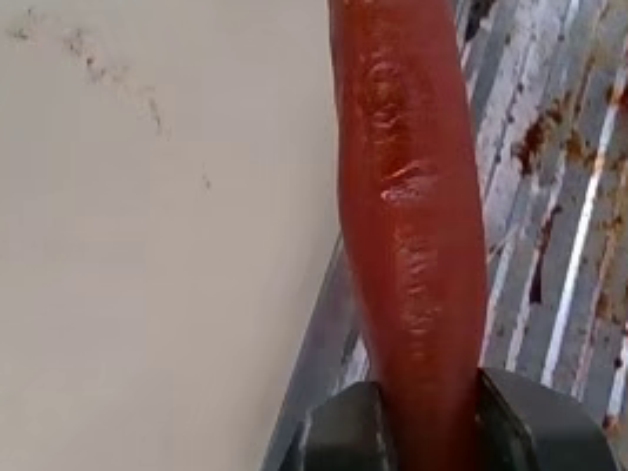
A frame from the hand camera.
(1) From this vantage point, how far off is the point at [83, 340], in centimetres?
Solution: About 16.6 cm.
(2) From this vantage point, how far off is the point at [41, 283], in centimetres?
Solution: About 17.1 cm.
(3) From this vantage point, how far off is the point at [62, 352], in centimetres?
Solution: About 16.6 cm.
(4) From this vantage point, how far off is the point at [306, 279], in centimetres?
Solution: About 17.2 cm.
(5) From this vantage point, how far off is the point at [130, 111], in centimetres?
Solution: About 18.5 cm.
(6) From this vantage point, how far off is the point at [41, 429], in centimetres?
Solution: About 16.0 cm.
